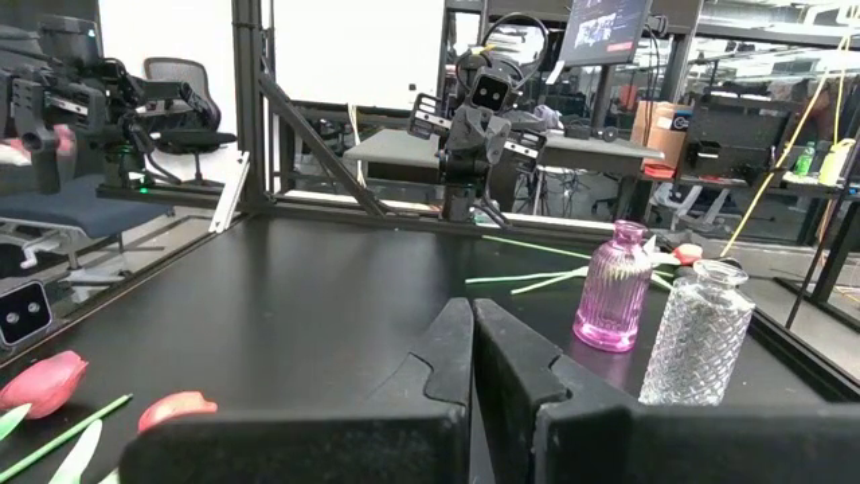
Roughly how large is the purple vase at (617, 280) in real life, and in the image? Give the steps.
Physical span ≈ 13.2 cm
Opposite edges: (600, 349), (631, 224)
Span in pixels = √((631 − 600)² + (349 − 224)²) = 129 px
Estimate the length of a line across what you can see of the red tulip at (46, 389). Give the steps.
Physical span ≈ 3.3 cm
Opposite edges: (30, 368), (59, 406)
Span in pixels = √((59 − 30)² + (406 − 368)²) = 48 px
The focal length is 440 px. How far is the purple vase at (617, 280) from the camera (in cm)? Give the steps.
Distance from the camera = focal length × physical span / span in pixels = 440 × 13.2 / 129 = 45.0 cm
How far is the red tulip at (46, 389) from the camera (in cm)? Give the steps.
Distance from the camera = focal length × physical span / span in pixels = 440 × 3.3 / 48 = 30.2 cm
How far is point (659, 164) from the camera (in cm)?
228.0
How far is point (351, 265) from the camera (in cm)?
59.1
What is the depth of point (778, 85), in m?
3.496
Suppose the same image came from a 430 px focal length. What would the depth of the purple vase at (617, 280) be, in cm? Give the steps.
Distance from the camera = focal length × physical span / span in pixels = 430 × 13.2 / 129 = 44.0 cm
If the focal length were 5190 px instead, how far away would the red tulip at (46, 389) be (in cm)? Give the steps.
Distance from the camera = focal length × physical span / span in pixels = 5190 × 3.3 / 48 = 356.8 cm
